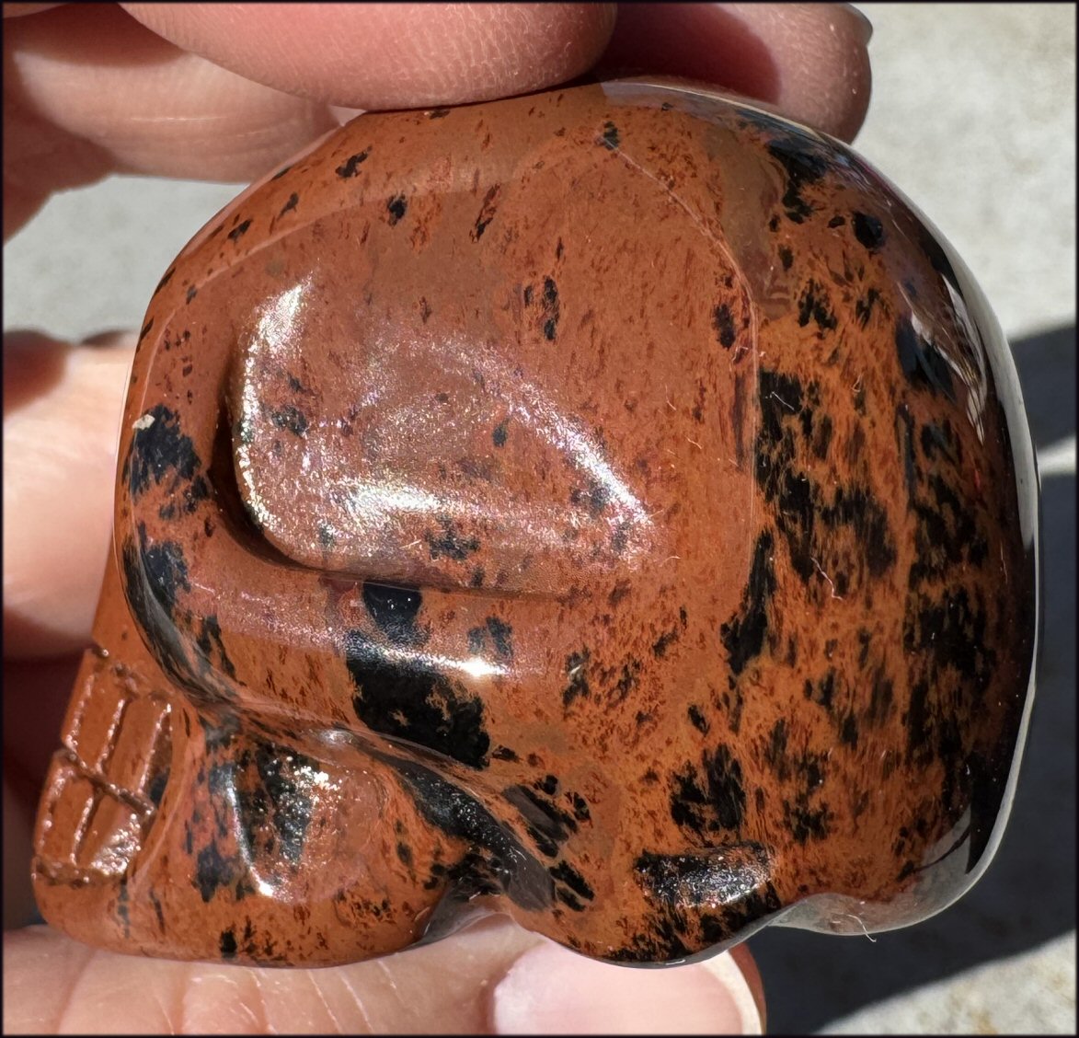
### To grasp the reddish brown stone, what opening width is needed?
About 4.9cm.

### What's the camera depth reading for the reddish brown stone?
Estimated at 8.0cm.

